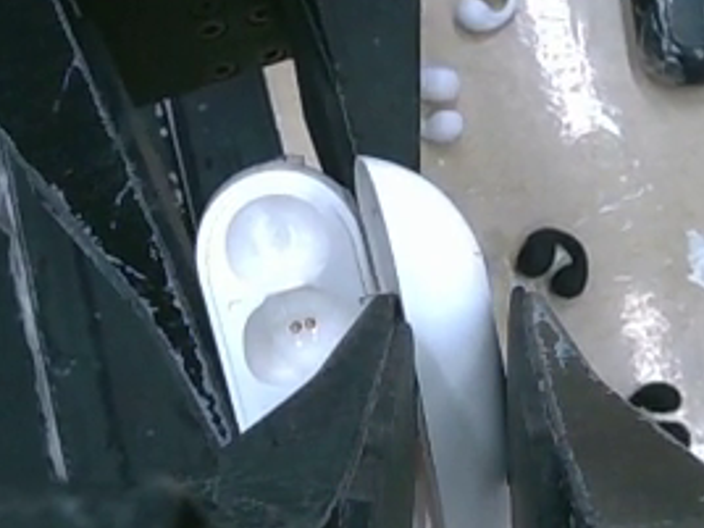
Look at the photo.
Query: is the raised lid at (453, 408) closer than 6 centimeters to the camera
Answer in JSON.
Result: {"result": false}
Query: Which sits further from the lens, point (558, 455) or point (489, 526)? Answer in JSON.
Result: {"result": "point (489, 526)"}
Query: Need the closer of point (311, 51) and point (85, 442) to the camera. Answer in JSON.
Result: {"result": "point (311, 51)"}
